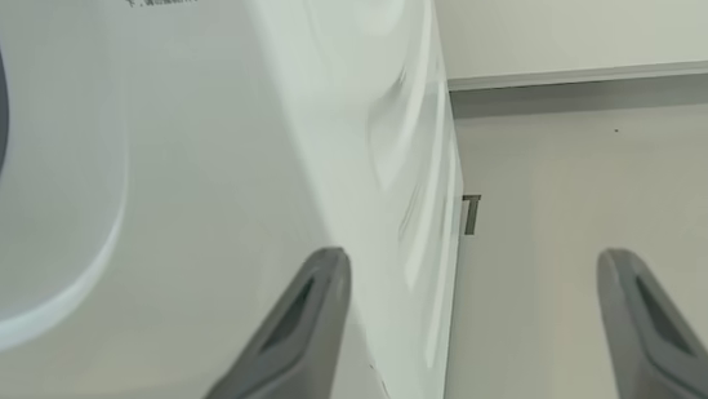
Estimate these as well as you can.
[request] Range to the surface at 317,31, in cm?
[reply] The surface at 317,31 sits about 32 cm away.
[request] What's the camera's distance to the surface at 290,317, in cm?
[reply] The camera is 10 cm from the surface at 290,317.
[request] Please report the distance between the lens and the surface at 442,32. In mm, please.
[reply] I'd estimate 854 mm.
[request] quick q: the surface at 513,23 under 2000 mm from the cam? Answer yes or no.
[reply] yes
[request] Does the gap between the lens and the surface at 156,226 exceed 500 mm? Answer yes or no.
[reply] no
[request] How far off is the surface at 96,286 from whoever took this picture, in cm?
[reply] About 36 cm from the camera.
